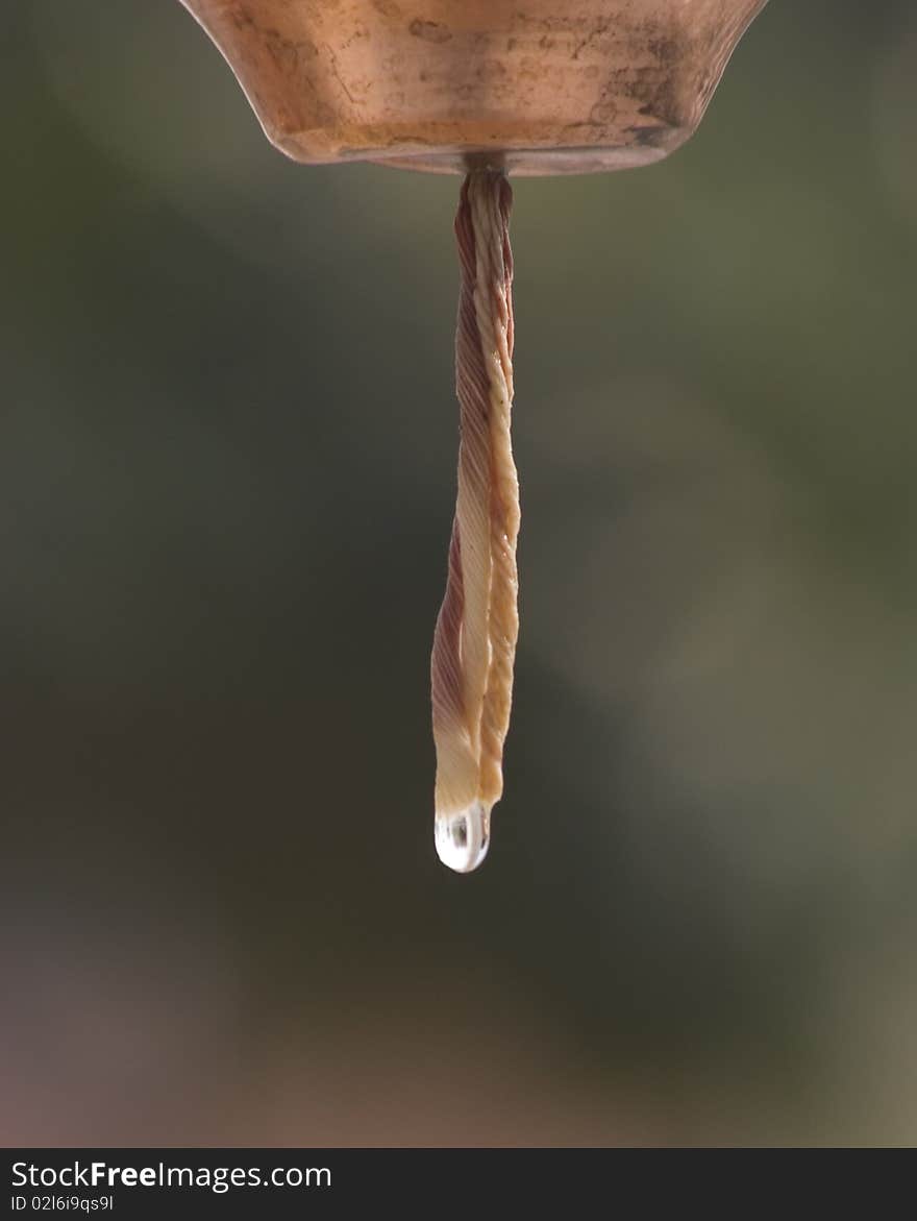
The depth of the hanging rope is 24.8 centimeters.
Straight-line distance, the hanging rope at (480, 536) to the spot at pixel (427, 44): 4.4 centimeters.
The distance between the lens and the spot at pixel (476, 55) is 24.6 centimeters.
Looking through the camera, the spot at pixel (452, 111) is about 24.6 centimeters away.
